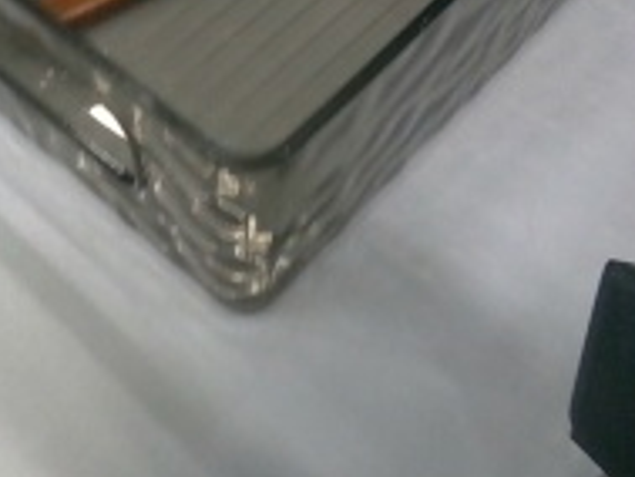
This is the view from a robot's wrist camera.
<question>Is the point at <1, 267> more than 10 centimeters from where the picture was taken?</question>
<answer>Yes.</answer>
